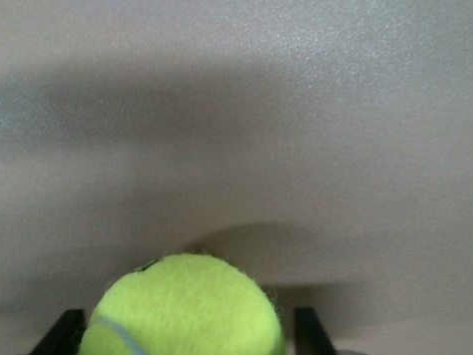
- What is the distance that the fingertips are from the fuzzy yellow-green tennis ball at (x=183, y=338)?
- 2.3 inches
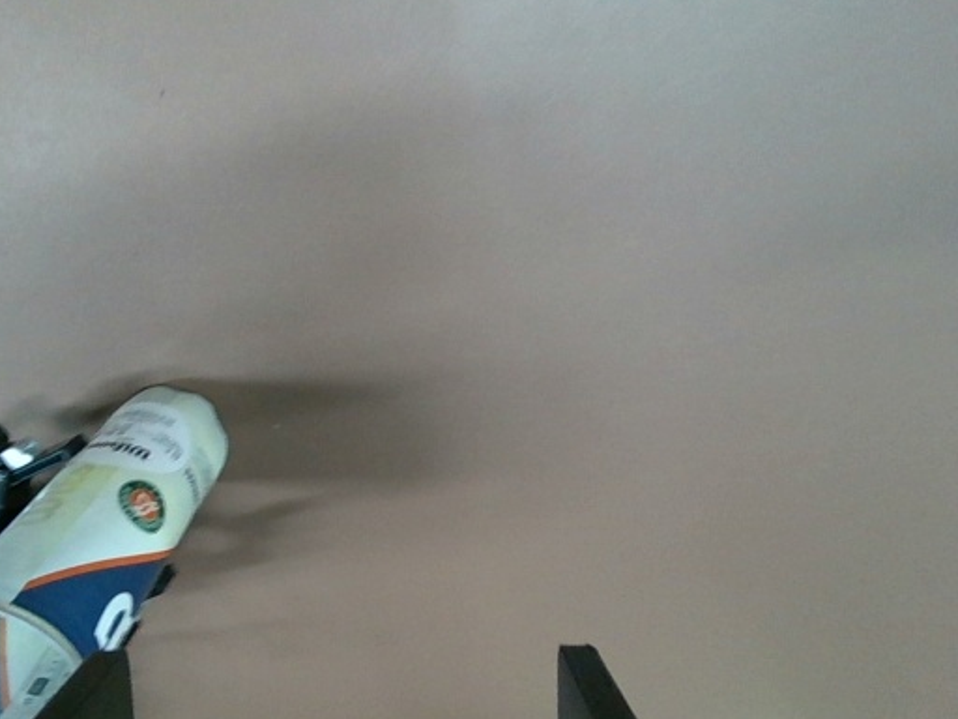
- What is the distance that the fingertips are from the can at (x=72, y=545)?
- 8.2 inches
